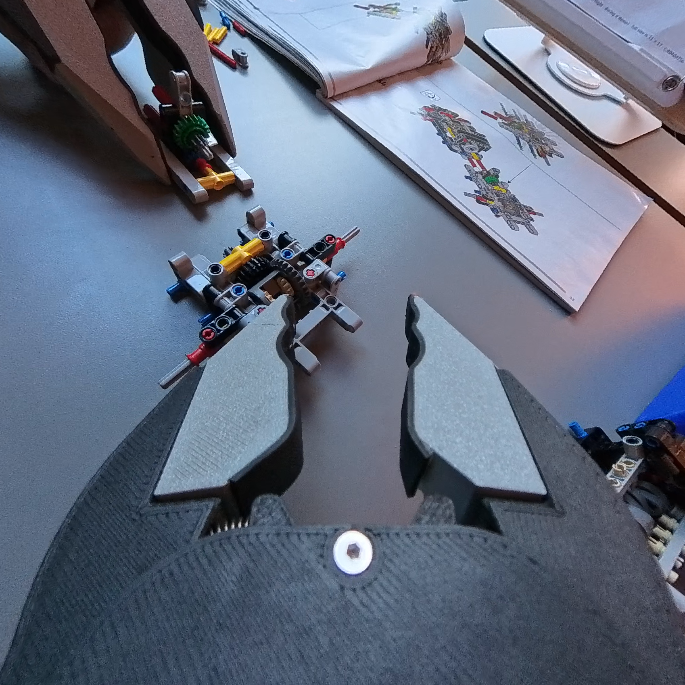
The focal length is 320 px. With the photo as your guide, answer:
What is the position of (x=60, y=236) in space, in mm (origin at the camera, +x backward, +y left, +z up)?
(-172, 146, 56)

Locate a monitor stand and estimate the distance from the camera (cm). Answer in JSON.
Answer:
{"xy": [572, 76], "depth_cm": 37.7}

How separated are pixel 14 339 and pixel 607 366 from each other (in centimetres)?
33.2

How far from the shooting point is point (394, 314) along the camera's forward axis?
7.73 inches

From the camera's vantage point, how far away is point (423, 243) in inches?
8.88

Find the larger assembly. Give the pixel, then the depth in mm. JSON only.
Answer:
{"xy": [257, 277], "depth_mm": 168}

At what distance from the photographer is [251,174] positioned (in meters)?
0.217

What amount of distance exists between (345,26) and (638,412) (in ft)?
1.322

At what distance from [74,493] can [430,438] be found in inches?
5.58

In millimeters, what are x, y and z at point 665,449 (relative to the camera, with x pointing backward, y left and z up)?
(-139, -142, -46)

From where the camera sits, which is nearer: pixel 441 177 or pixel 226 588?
pixel 226 588

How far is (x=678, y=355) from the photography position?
23.4 cm

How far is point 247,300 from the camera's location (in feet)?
0.515

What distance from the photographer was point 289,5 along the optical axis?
30.5 centimetres

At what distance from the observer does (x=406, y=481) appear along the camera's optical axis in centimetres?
8.0

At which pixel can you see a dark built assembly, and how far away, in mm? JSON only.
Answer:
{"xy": [656, 487], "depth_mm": 151}

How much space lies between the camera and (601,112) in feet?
1.217

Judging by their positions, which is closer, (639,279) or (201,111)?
(201,111)

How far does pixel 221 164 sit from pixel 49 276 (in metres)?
0.116

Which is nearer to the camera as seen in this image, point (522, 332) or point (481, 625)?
point (481, 625)
